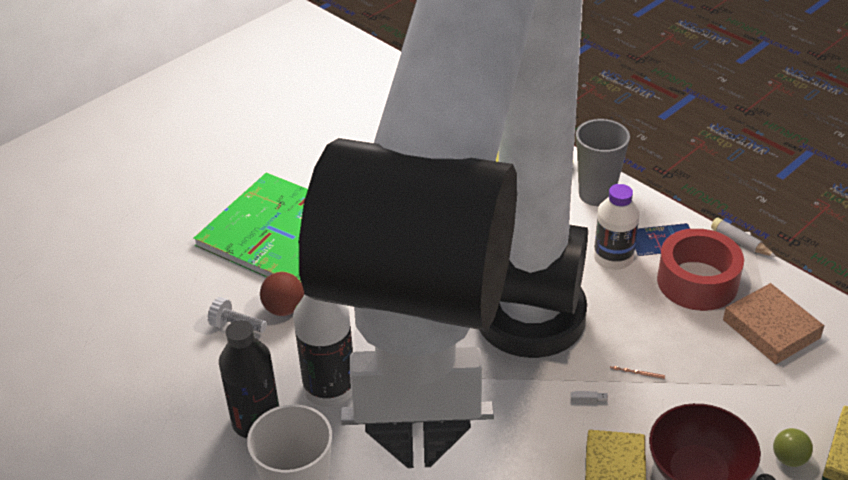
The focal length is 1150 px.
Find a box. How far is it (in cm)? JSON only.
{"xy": [773, 323], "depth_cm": 142.6}
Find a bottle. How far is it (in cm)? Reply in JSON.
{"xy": [616, 229], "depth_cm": 149.0}
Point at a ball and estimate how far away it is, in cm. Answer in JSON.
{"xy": [281, 293], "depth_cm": 145.0}
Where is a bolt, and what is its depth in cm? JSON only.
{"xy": [226, 315], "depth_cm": 145.8}
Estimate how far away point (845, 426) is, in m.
1.305
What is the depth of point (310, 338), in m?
1.299
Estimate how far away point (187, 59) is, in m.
1.934
